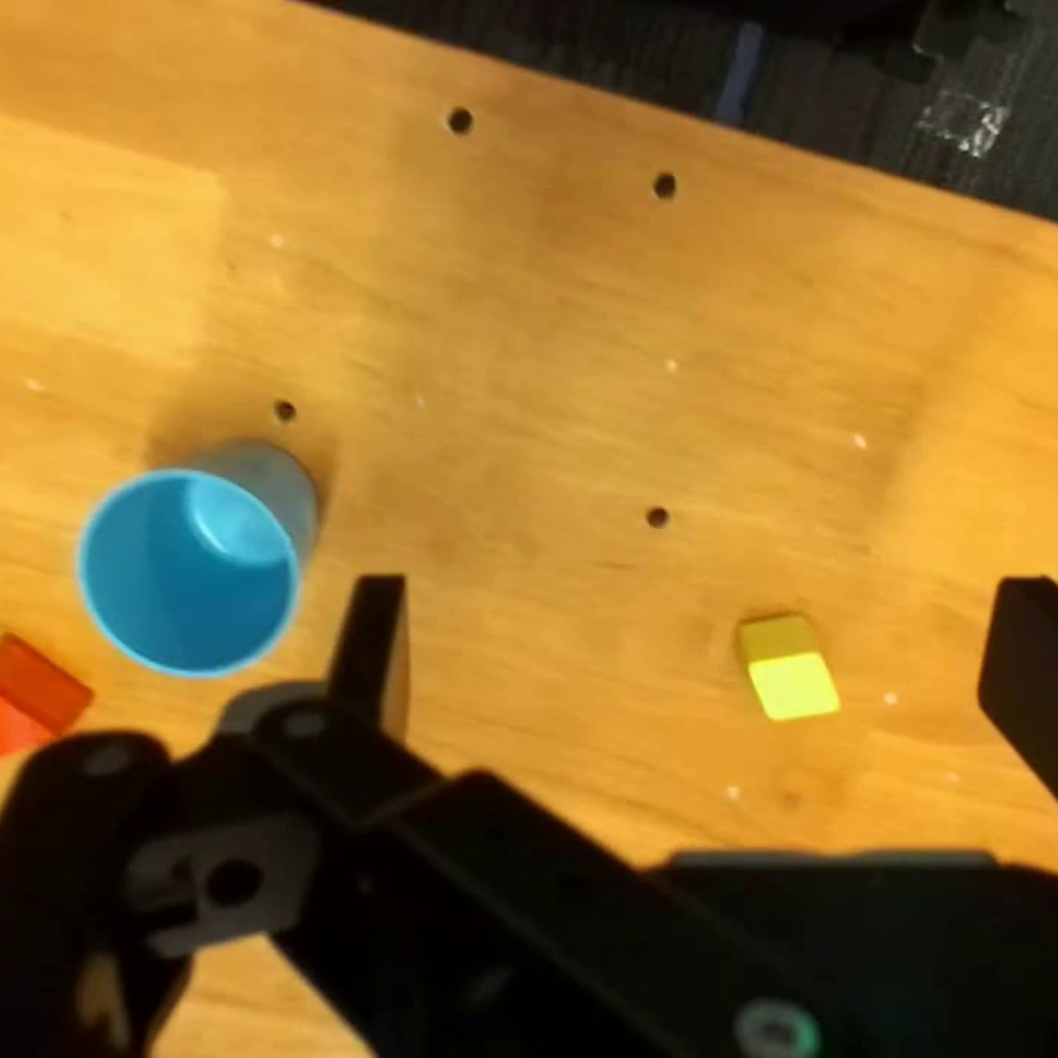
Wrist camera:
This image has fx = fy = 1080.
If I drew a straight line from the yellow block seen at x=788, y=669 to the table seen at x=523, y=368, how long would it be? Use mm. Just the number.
164

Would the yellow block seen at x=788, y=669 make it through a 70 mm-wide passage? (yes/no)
Yes.

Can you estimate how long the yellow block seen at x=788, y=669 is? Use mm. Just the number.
45

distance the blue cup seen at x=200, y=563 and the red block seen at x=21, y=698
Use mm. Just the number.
99

